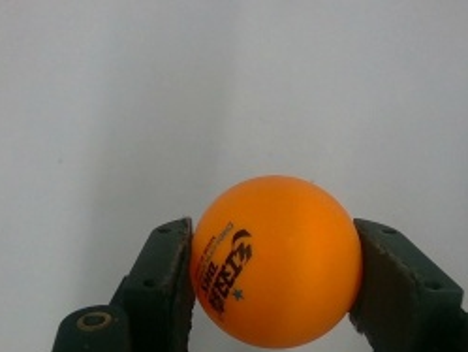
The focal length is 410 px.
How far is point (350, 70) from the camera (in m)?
0.195
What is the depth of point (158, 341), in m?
0.071
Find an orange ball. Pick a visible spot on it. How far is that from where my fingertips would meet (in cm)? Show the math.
Where the fingertips would meet: pixel (271, 253), depth ≈ 11.4 cm
Orange ball: pixel (277, 249), depth ≈ 7.3 cm
Forward = object depth − fingertip depth = 7.3 − 11.4 = -4.1 cm
Right of the fingertips ≈ -0.2 cm
Down from the fingertips ≈ -0.3 cm
Total distance = √(forward² + right² + down²) = √((-4.1)² + (-0.2)² + (-0.3)²) = 4.1 cm
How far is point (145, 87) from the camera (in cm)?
21.3
